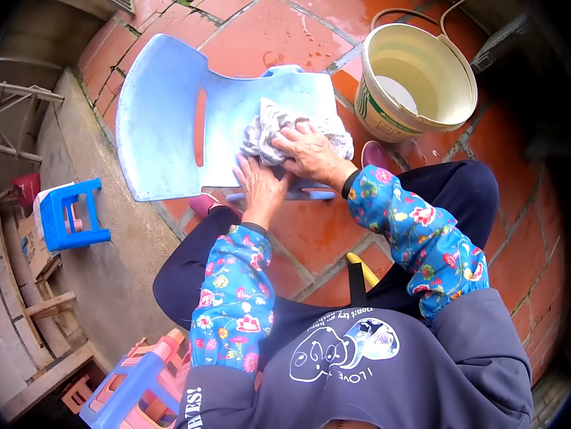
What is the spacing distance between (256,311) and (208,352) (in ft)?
0.321

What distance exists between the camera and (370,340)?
20.9 cm

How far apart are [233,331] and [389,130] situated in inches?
23.10

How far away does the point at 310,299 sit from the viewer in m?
0.764

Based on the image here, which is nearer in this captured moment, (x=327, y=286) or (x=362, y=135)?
(x=362, y=135)

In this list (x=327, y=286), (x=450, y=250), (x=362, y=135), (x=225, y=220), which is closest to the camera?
(x=450, y=250)

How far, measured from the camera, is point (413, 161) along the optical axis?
655mm

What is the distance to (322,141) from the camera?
38.8cm

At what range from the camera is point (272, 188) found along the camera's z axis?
0.436 metres

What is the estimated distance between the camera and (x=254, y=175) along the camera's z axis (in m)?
0.452

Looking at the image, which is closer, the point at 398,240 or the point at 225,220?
the point at 398,240

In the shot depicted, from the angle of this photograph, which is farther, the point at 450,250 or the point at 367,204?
the point at 367,204

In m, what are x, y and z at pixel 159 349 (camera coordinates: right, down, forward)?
(-0.462, 0.498, 0.603)

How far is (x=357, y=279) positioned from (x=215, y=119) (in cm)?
47.3

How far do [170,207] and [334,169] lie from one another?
71.3cm

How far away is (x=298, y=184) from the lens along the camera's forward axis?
457 millimetres

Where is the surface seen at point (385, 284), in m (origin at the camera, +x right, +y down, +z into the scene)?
(0.191, 0.132, 0.375)

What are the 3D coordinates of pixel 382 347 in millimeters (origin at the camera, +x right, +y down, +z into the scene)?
(108, 144, 191)

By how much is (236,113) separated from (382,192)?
371mm

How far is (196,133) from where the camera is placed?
16.72 inches

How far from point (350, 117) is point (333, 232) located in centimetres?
39.6

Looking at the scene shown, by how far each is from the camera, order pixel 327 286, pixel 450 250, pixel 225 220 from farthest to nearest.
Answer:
1. pixel 327 286
2. pixel 225 220
3. pixel 450 250

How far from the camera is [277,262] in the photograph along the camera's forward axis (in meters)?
0.761
